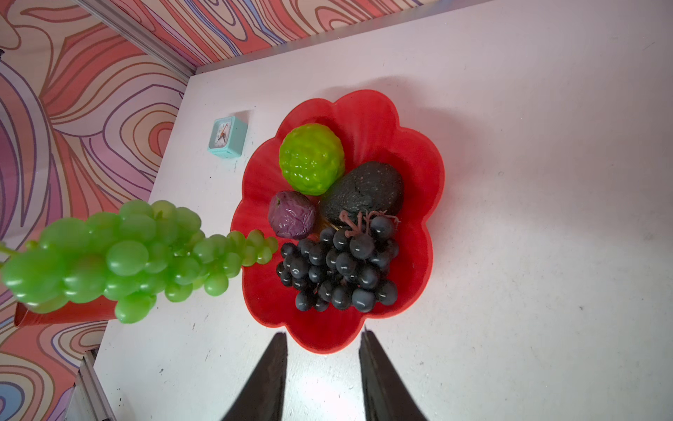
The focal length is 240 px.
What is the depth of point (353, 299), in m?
0.196
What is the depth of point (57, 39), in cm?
47.3
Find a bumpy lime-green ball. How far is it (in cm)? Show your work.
Pixel: (312, 161)
Edges: (288, 181), (335, 135)
Size in the image = √((335 - 288)² + (181 - 135)²) = 66 px
True size ≈ 7.2 cm
Distance from the camera = focal length · true size / size in the image = 240 · 7.2 / 66 = 26.2 cm
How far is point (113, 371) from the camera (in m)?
0.481
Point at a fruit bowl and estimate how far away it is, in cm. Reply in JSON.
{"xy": [363, 119], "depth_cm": 26.4}
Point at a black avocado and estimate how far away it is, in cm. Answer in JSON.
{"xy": [370, 189], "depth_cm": 22.3}
